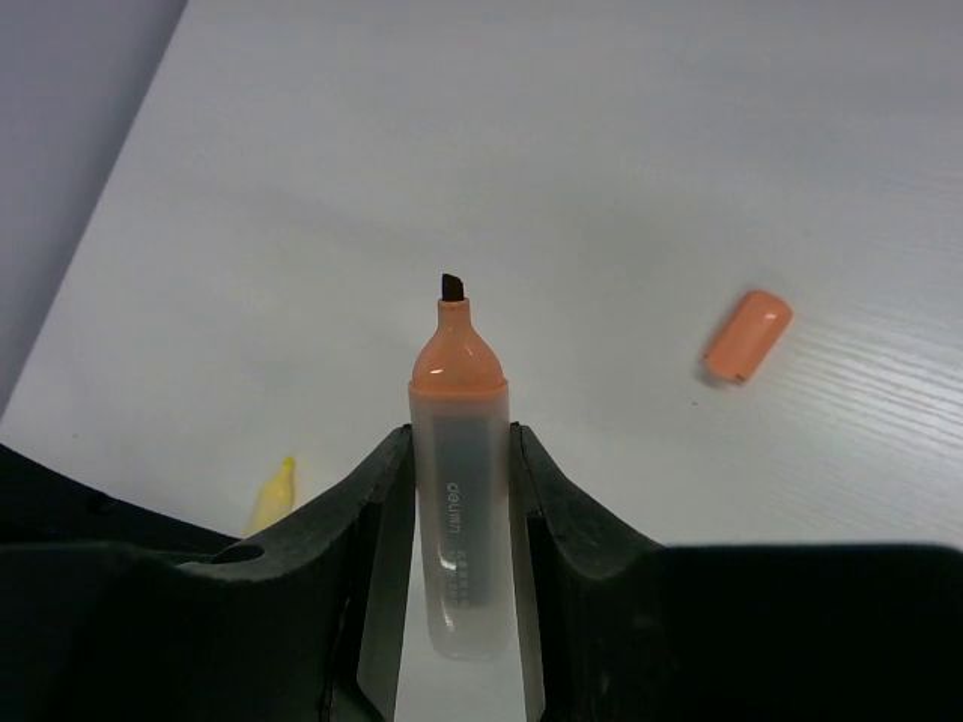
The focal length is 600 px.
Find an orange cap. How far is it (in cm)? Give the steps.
Location: (760, 316)
Endpoints: (720, 376), (775, 297)
Size in pixels = √((775 − 720)² + (376 − 297)²) = 96 px
Real size ≈ 4.4 cm
Distance from the camera = focal length × real size / size in pixels = 600 × 4.4 / 96 = 27.5 cm
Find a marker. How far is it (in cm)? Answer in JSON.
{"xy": [459, 387], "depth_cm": 13.6}
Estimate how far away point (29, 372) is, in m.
0.51
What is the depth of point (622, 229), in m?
0.32
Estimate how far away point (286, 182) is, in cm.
43.2
